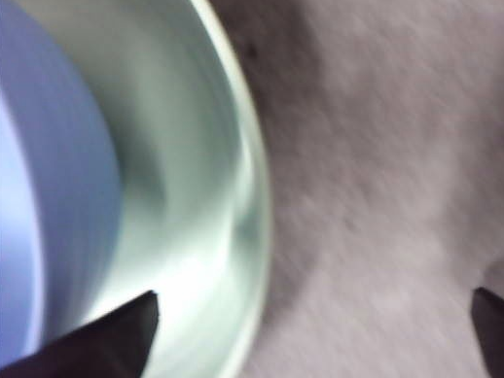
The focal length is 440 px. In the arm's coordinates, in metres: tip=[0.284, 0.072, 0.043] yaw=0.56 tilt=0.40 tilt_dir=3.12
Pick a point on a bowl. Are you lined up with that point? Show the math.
Bowl: pixel (138, 29)
Going straight down, the gripper lands at: (336, 281)
Error right in the picture ~ -0.065 m
Error up in the picture ~ 0.079 m
Picture right, in the arm's axes = (cos(yaw), sin(yaw)) = (cos(0.56), sin(0.56)) = (0.847, 0.531)
Picture up, in the arm's axes = (-sin(yaw), cos(yaw)) = (-0.531, 0.847)
Move = error right * picture right + error up * picture up = -0.065 * (0.847, 0.531) + 0.079 * (-0.531, 0.847) = (-0.097, 0.032) m
Target = tip + move = (0.284, 0.072) + (-0.097, 0.032) = (0.187, 0.104) m
Length of the move = sqrt((-0.097)**2 + 0.032**2) = 0.102 m
Lined up (within 0.02 m)? 0.102 >= 0.02, so no
